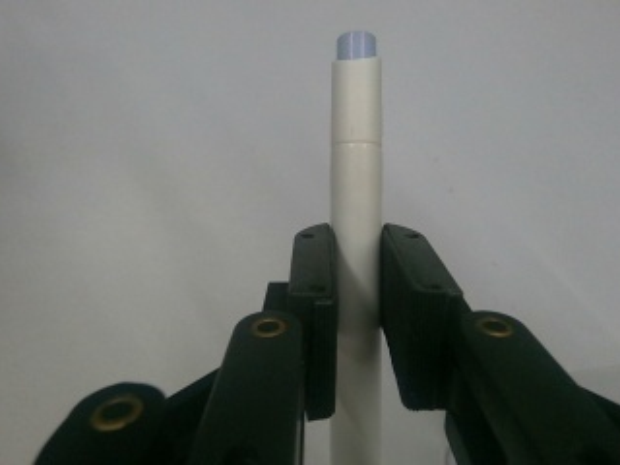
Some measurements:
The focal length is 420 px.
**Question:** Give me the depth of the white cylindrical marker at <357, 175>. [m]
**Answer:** around 0.086 m

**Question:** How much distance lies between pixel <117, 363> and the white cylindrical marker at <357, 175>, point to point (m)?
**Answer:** around 0.148 m

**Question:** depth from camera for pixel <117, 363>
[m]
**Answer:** around 0.179 m

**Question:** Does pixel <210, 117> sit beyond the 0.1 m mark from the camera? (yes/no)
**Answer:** yes

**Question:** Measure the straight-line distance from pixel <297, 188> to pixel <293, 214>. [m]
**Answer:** around 0.015 m

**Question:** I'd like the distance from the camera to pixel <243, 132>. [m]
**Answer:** around 0.230 m

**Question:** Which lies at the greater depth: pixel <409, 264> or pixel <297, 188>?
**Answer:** pixel <297, 188>

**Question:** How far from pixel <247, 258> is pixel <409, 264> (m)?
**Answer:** around 0.134 m

